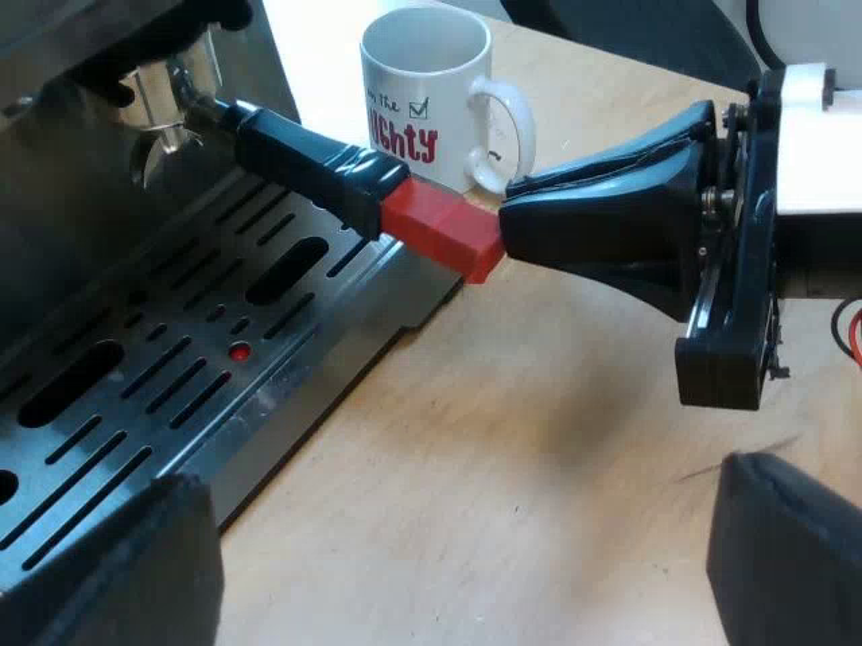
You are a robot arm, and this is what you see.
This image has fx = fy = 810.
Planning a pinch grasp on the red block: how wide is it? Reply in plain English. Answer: The span of the red block from edge to edge is 2.5 cm.
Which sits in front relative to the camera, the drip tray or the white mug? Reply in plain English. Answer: Comparing the drip tray and the white mug, the smaller distance from the camera belongs to the drip tray.
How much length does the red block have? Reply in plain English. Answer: At full length, the red block measures close to 4.8 cm.
